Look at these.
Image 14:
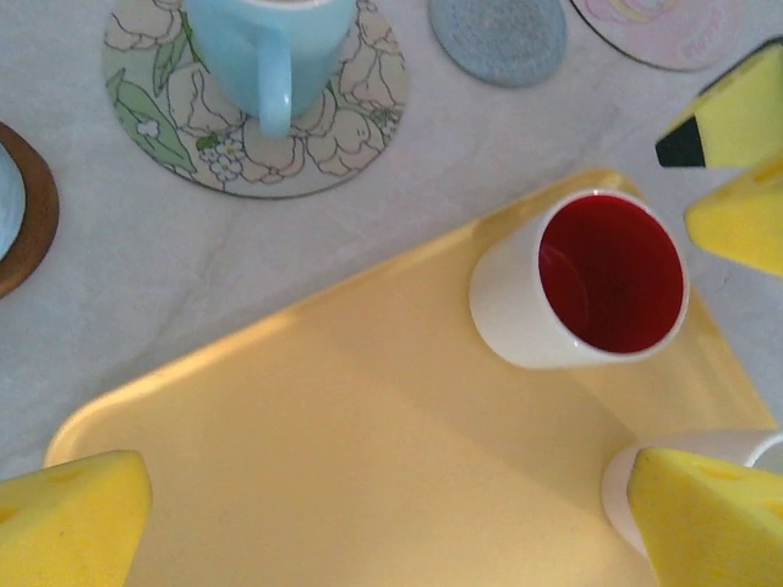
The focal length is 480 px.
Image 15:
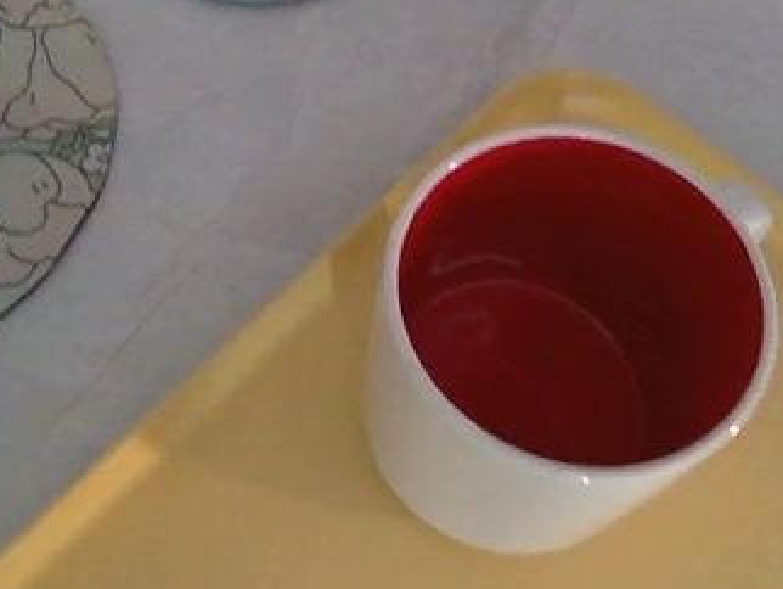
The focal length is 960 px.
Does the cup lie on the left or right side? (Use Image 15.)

right

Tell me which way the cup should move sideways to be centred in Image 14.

left

